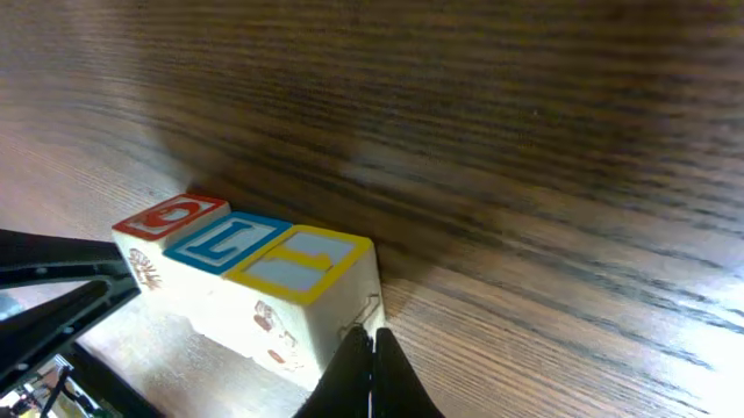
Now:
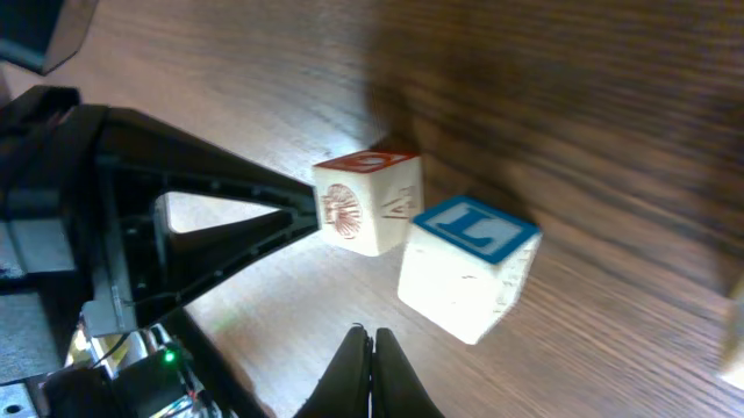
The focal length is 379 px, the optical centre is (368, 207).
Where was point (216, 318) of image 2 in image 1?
[137, 372]
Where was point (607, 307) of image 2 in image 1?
[407, 307]
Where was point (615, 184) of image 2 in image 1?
[367, 185]
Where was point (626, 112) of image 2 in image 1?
[348, 111]
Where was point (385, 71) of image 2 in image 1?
[159, 100]
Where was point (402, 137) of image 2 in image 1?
[198, 166]
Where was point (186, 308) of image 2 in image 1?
[112, 367]
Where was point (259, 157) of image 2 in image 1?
[103, 205]
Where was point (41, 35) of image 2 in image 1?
moved
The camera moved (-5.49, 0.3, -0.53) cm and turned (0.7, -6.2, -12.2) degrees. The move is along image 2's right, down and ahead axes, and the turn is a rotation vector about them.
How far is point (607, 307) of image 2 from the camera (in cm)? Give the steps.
In image 1: (407, 307)
Lens distortion: small
With the camera's turn undone = (407, 307) rotated by (-0.7, 6.2, 12.2) degrees = (426, 324)
Disparity in x = 426 - 607 = -181 px
Pixels from centre = 426 - 368 = 58 px
Depth = (focal length * move right - pixels from centre * move ahead) / disparity = (379 * (-5.49) - 58 * (-0.53)) / (-181) = (-2080.71 - (-30.74)) / (-181) = -2049.97 / (-181) = 11.3 cm
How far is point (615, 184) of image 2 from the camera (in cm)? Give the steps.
In image 1: (367, 185)
Lens distortion: small
With the camera's turn undone = (367, 185) rotated by (-0.7, 6.2, 12.2) degrees = (412, 194)
Disparity in x = 412 - 615 = -203 px
Pixels from centre = 412 - 368 = 44 px
Depth = (focal length * move right - pixels from centre * move ahead) / disparity = (379 * (-5.49) - 44 * (-0.53)) / (-203) = (-2080.71 - (-23.32)) / (-203) = -2057.39 / (-203) = 10.1 cm
